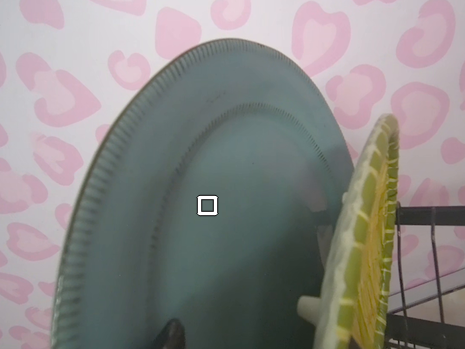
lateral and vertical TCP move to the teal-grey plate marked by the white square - 1.8 cm left, then 2.0 cm up
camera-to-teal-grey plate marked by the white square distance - 12.4 cm
